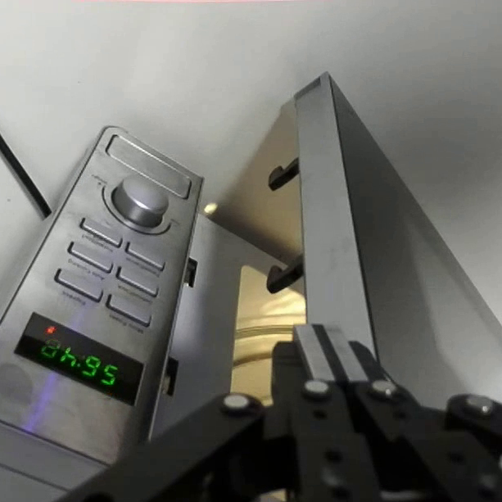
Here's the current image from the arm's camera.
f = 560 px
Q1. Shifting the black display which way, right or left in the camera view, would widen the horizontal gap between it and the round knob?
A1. left

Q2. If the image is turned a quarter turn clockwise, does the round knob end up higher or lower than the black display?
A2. lower

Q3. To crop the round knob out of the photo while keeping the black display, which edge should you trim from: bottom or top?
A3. top

